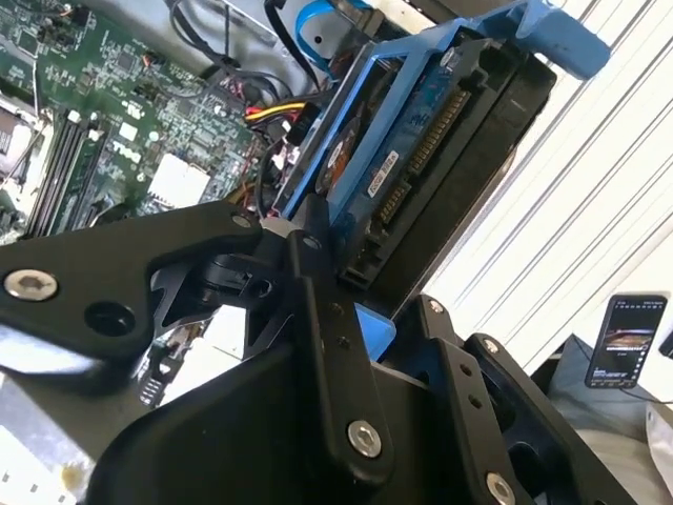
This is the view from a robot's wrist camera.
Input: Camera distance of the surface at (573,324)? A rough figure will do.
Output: The photo places the surface at (573,324) at a depth of 0.48 m.
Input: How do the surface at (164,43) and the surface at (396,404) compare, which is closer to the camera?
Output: From the camera's viewpoint, the closer of the surface at (164,43) and the surface at (396,404) is the surface at (396,404).
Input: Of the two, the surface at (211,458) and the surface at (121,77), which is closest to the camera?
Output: Of the surface at (211,458) and the surface at (121,77), the shallower in depth is the surface at (211,458).
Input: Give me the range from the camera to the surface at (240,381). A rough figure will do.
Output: The depth of the surface at (240,381) is 0.07 m.
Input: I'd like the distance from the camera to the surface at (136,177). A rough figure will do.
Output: The surface at (136,177) appears at a camera distance of 0.39 m.
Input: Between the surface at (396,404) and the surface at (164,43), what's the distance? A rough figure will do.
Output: The segment joining the surface at (396,404) and the surface at (164,43) has a length of 0.38 m.
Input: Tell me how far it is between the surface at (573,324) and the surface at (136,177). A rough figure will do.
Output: distance from the surface at (573,324) to the surface at (136,177) is roughly 0.50 m
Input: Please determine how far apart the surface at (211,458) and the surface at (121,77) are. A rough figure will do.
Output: The distance separating the surface at (211,458) and the surface at (121,77) is roughly 0.39 m.
